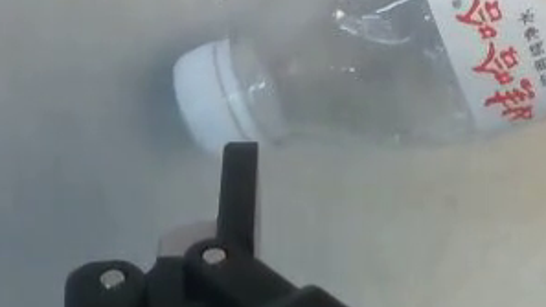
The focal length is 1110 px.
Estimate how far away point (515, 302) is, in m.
0.394
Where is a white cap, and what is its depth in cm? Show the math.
Location: (210, 94)
Edge pixels: (181, 109), (241, 90)
Apparent span = sqrt((241 - 181)**2 + (109 - 90)**2) = 63 px
Physical span ~ 1.7 cm
Distance = focal length * physical span / apparent span = 1110 * 1.7 / 63 = 30.0 cm
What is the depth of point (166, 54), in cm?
33.1
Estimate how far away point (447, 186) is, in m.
0.363
